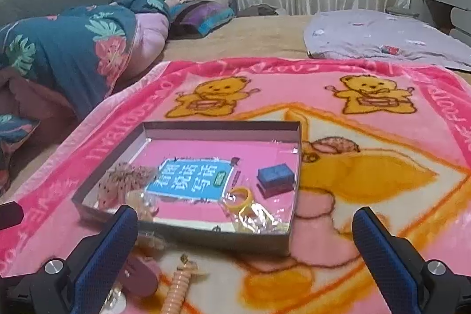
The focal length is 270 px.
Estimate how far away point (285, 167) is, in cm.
36.0
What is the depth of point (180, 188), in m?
0.382
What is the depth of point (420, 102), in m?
0.504
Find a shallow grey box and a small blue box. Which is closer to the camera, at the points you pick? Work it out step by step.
Shallow grey box: at (185, 236), depth ≈ 28.2 cm
Small blue box: at (275, 176), depth ≈ 34.6 cm
Depths: 28.2 < 34.6
Closer: shallow grey box
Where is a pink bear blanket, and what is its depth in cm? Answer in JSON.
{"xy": [469, 180], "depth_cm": 30.1}
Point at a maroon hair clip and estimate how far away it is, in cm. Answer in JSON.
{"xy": [140, 276], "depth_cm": 22.5}
